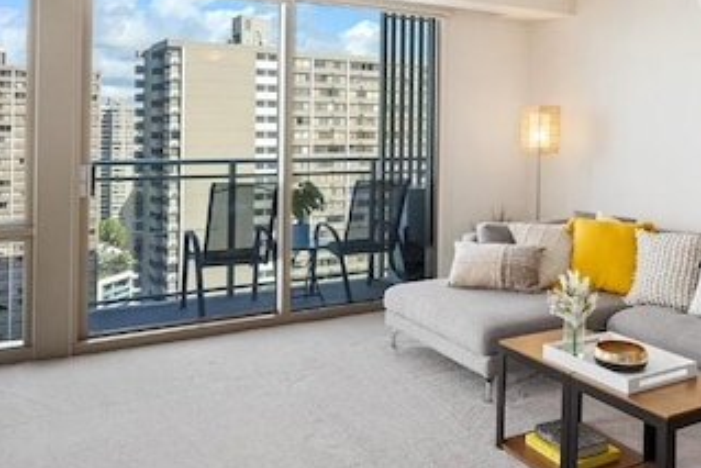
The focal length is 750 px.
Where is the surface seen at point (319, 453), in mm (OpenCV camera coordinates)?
(-122, 932, 3184)

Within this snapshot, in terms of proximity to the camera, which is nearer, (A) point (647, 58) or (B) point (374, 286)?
(A) point (647, 58)

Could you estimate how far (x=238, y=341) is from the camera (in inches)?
195

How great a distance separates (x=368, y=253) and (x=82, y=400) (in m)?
2.52

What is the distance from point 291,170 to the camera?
532 cm

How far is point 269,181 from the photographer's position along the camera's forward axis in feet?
17.7

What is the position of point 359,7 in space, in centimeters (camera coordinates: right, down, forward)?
(8, -159, 537)

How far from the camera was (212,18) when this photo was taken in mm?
5086

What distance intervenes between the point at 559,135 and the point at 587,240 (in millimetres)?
1378

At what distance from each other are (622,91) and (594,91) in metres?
0.29

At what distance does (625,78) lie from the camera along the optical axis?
16.4ft

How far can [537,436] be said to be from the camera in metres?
3.06

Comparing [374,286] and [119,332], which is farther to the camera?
[374,286]

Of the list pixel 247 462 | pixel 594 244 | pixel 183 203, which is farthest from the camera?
pixel 183 203

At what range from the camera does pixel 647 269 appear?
13.5 ft

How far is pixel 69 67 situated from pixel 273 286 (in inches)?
76.5

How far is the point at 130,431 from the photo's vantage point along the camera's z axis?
11.5 ft

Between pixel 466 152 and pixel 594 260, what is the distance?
1739 millimetres

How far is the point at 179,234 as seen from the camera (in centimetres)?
536

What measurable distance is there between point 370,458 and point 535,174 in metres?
3.51

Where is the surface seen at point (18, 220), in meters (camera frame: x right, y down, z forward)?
(-1.89, -0.07, 4.65)

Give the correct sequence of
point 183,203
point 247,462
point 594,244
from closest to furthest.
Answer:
1. point 247,462
2. point 594,244
3. point 183,203

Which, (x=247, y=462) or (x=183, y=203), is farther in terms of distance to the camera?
(x=183, y=203)
